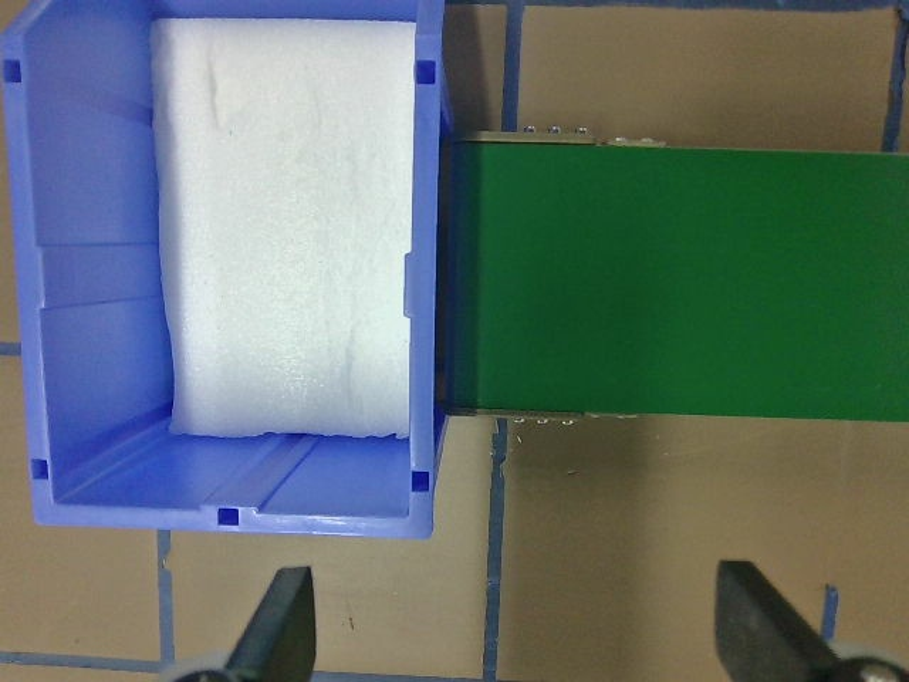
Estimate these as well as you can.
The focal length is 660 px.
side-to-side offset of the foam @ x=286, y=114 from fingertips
11.6 cm left
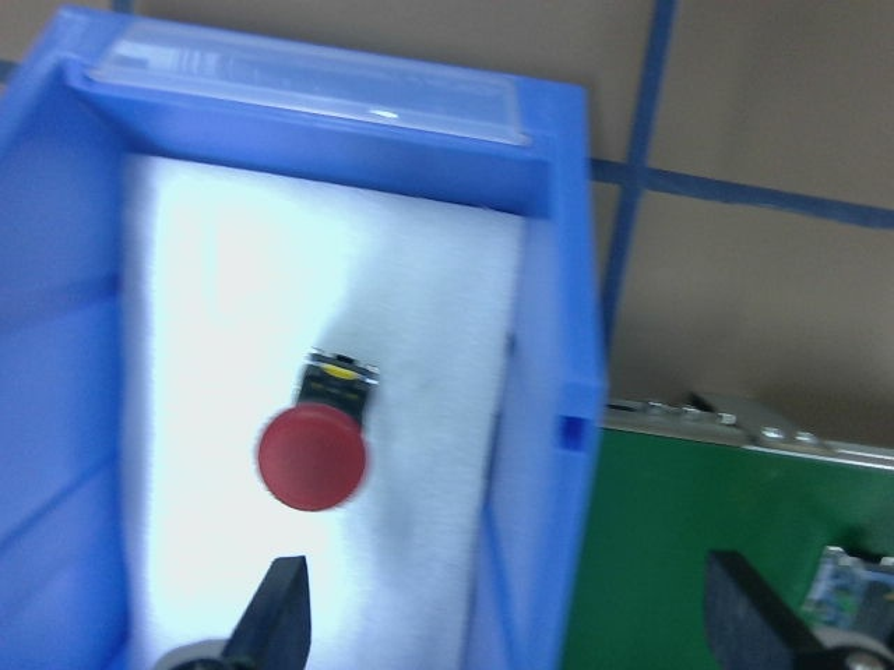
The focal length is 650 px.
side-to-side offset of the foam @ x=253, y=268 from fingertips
9.2 cm left
